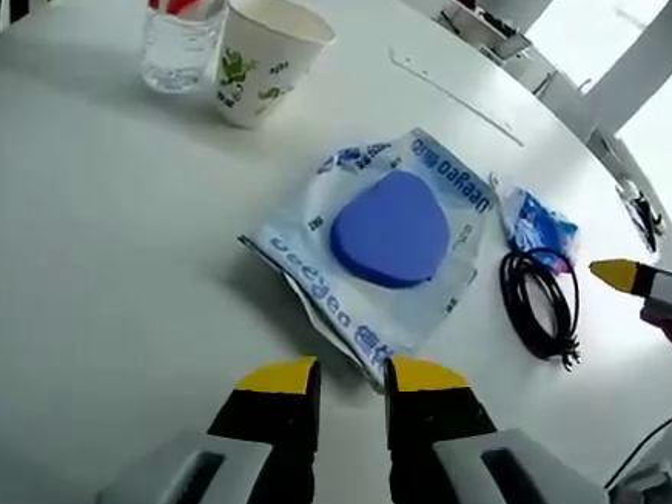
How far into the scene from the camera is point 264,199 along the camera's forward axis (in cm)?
19.1

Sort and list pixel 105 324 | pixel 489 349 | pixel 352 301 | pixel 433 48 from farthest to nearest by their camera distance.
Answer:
pixel 433 48
pixel 489 349
pixel 352 301
pixel 105 324

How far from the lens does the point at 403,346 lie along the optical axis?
17.2 centimetres

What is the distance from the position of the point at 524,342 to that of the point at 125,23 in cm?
47.4

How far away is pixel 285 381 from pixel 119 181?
0.144 meters

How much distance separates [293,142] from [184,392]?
0.592 feet

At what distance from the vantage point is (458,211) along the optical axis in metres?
0.260

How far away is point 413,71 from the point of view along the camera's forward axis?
419 mm

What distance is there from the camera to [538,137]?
1.951 ft

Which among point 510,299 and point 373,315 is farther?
point 510,299

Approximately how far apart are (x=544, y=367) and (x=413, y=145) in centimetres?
23.3

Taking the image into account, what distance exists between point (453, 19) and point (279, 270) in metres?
4.120

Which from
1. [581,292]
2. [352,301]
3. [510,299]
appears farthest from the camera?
[581,292]

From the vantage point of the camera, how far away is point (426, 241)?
22.1cm

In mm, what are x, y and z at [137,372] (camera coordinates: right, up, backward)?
(-87, -55, -116)

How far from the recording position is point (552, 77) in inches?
49.55

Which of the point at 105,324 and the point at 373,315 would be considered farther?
the point at 373,315

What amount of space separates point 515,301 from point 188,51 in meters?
0.313

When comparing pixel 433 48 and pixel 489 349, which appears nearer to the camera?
pixel 489 349

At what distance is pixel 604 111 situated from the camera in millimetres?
2023

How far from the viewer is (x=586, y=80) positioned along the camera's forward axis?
2.233 meters

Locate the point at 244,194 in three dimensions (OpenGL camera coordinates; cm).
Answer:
(-5.5, 3.3, -18.6)

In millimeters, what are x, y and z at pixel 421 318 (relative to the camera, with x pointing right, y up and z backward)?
(52, -42, -193)
